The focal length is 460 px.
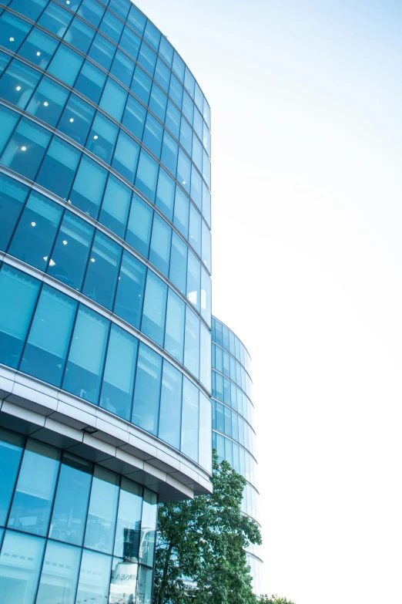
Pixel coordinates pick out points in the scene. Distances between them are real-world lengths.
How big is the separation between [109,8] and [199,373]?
21.2m

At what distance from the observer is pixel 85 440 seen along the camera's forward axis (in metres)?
15.1

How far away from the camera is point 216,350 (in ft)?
164

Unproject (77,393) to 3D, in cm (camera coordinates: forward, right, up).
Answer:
(1474, -393, -289)

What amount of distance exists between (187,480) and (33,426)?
7.50m

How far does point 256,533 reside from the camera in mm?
23312

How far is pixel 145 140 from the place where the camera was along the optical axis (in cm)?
2366

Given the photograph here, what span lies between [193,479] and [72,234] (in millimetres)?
10805

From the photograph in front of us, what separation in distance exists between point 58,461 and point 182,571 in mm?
9241

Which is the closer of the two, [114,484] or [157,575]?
[114,484]

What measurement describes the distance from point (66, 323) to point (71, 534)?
21.3 ft

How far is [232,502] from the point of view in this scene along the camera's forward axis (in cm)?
2314

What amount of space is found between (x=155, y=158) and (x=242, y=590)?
20999 mm

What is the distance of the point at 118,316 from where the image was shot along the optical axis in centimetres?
1755

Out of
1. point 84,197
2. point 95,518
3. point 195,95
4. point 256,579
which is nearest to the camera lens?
point 95,518

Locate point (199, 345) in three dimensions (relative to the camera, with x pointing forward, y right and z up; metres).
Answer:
(22.58, -0.09, -2.10)

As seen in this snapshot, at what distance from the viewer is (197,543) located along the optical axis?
20.8 m

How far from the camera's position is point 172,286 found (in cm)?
2156

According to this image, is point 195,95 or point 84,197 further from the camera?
point 195,95

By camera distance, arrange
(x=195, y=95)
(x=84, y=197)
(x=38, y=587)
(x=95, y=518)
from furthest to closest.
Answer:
(x=195, y=95) > (x=84, y=197) > (x=95, y=518) > (x=38, y=587)

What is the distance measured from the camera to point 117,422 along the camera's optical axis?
1573 centimetres

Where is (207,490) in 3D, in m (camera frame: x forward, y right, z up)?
(20.12, 0.28, -8.20)
